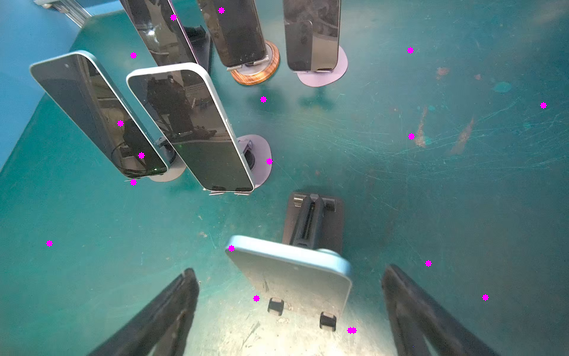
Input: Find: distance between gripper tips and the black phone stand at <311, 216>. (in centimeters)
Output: 12.0 cm
